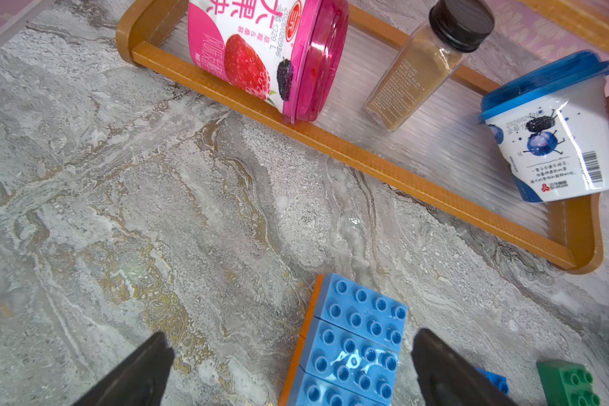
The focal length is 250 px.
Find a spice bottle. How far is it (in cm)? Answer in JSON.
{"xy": [458, 25], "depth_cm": 16.7}
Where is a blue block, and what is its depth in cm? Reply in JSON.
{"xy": [351, 307], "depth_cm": 18.2}
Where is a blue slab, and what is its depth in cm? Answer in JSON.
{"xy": [321, 404], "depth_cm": 16.0}
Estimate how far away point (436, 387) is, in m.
0.08
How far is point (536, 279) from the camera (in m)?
0.27
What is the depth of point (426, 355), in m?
0.09
